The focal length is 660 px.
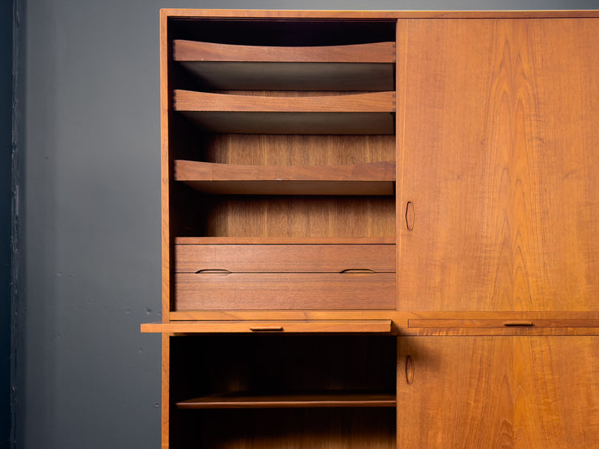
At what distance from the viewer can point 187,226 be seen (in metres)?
2.30

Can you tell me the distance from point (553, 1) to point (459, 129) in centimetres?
159

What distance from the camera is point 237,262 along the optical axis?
205 centimetres

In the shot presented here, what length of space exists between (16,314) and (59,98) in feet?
3.44

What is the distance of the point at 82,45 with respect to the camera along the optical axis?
11.3 feet

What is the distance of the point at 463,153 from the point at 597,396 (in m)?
0.83

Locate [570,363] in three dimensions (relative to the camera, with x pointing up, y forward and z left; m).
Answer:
(-0.41, 1.81, -0.80)

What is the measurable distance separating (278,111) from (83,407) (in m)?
1.89

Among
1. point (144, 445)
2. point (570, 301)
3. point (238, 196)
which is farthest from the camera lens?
point (144, 445)

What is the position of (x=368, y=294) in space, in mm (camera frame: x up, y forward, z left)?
(-214, 1984, -211)

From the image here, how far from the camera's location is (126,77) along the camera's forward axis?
11.2ft

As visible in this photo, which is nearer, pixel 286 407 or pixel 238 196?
pixel 286 407

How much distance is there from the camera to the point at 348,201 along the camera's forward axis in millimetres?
2506

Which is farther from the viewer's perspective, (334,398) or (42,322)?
(42,322)

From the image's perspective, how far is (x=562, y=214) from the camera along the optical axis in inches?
73.6

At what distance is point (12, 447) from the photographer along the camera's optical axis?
3.26 m

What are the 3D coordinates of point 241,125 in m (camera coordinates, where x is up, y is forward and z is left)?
(0.33, 2.38, 0.18)

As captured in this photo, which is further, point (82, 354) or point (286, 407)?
point (82, 354)

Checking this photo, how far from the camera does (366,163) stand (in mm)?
2118

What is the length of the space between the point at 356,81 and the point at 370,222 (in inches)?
20.1

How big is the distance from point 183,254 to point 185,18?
0.71 meters

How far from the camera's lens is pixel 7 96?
345 cm

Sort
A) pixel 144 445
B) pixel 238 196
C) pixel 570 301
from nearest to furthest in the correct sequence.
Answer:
1. pixel 570 301
2. pixel 238 196
3. pixel 144 445
